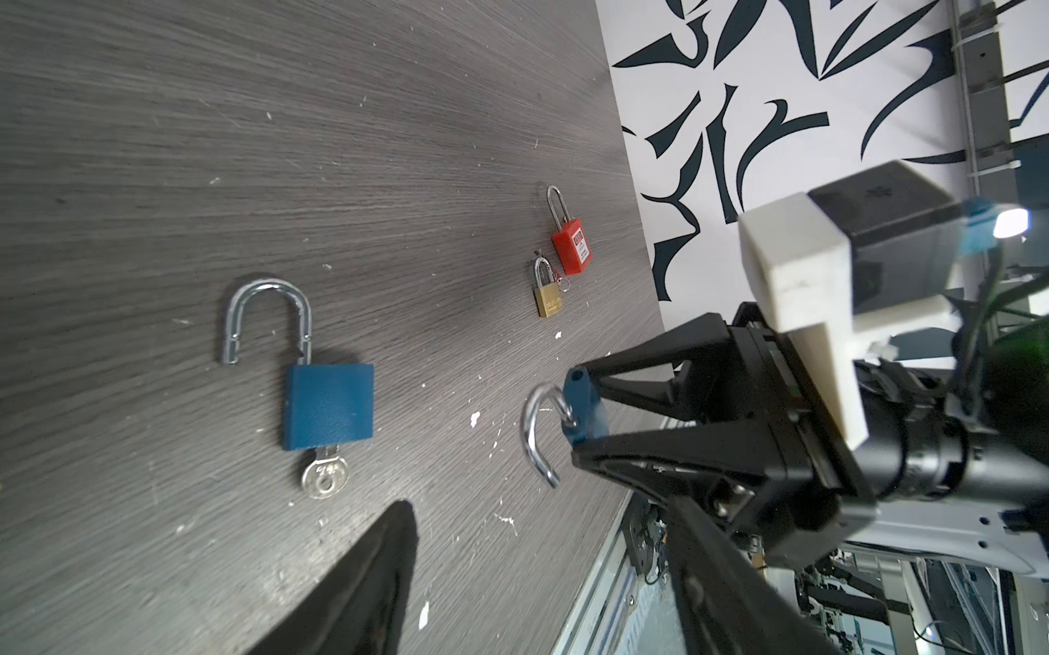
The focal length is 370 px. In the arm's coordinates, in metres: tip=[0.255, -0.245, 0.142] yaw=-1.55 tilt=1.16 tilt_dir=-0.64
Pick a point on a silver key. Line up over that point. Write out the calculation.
Silver key: pixel (325, 476)
Where the gripper would land: (303, 496)
Error right in the picture ≈ 0.007 m
Error up in the picture ≈ 0.007 m
Picture right, in the arm's axes = (cos(yaw), sin(yaw)) = (cos(-1.55), sin(-1.55)) = (0.021, -1.000)
Picture up, in the arm's axes = (-sin(yaw), cos(yaw)) = (1.000, 0.021)
Move = error right × picture right + error up × picture up = 0.007 × (0.021, -1.000) + 0.007 × (1.000, 0.021) = (0.007, -0.007) m
New position = tip + move = (0.255, -0.245) + (0.007, -0.007) = (0.262, -0.252) m
Length of the move = √(0.007² + (-0.007)²) = 0.010 m
Lined up before moving (within 0.02 m)? 0.010 < 0.02, so yes
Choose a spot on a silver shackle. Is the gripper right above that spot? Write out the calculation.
Silver shackle: pixel (260, 285)
Where the gripper would land: (303, 496)
Error right in the picture ≈ -0.035 m
Error up in the picture ≈ 0.082 m
Picture right, in the arm's axes = (cos(yaw), sin(yaw)) = (cos(-1.55), sin(-1.55)) = (0.021, -1.000)
Picture up, in the arm's axes = (-sin(yaw), cos(yaw)) = (1.000, 0.021)
Move = error right × picture right + error up × picture up = -0.035 × (0.021, -1.000) + 0.082 × (1.000, 0.021) = (0.081, 0.037) m
New position = tip + move = (0.255, -0.245) + (0.081, 0.037) = (0.336, -0.208) m
Length of the move = √(0.081² + 0.037²) = 0.089 m
Lined up (within 0.02 m)? 0.089 ≥ 0.02, so no
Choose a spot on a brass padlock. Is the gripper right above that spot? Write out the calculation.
Brass padlock: pixel (548, 292)
Where the gripper would land: (303, 496)
Error right in the picture ≈ 0.186 m
Error up in the picture ≈ 0.151 m
Picture right, in the arm's axes = (cos(yaw), sin(yaw)) = (cos(-1.55), sin(-1.55)) = (0.021, -1.000)
Picture up, in the arm's axes = (-sin(yaw), cos(yaw)) = (1.000, 0.021)
Move = error right × picture right + error up × picture up = 0.186 × (0.021, -1.000) + 0.151 × (1.000, 0.021) = (0.155, -0.183) m
New position = tip + move = (0.255, -0.245) + (0.155, -0.183) = (0.410, -0.428) m
Length of the move = √(0.155² + (-0.183)²) = 0.240 m
Lined up (within 0.02 m)? 0.240 ≥ 0.02, so no
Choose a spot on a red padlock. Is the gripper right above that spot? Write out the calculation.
Red padlock: pixel (570, 239)
Where the gripper would land: (303, 496)
Error right in the picture ≈ 0.209 m
Error up in the picture ≈ 0.211 m
Picture right, in the arm's axes = (cos(yaw), sin(yaw)) = (cos(-1.55), sin(-1.55)) = (0.021, -1.000)
Picture up, in the arm's axes = (-sin(yaw), cos(yaw)) = (1.000, 0.021)
Move = error right × picture right + error up × picture up = 0.209 × (0.021, -1.000) + 0.211 × (1.000, 0.021) = (0.215, -0.205) m
New position = tip + move = (0.255, -0.245) + (0.215, -0.205) = (0.470, -0.450) m
Length of the move = √(0.215² + (-0.205)²) = 0.297 m
Lined up (within 0.02 m)? 0.297 ≥ 0.02, so no
